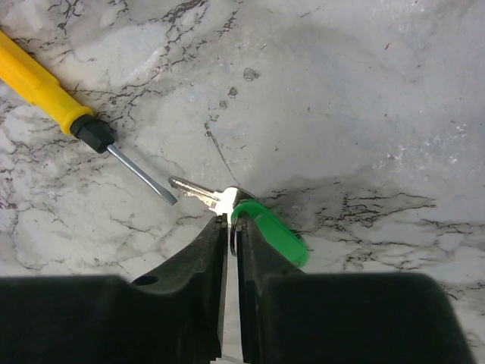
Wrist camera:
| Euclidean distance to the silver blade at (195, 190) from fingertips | 0.032 m |
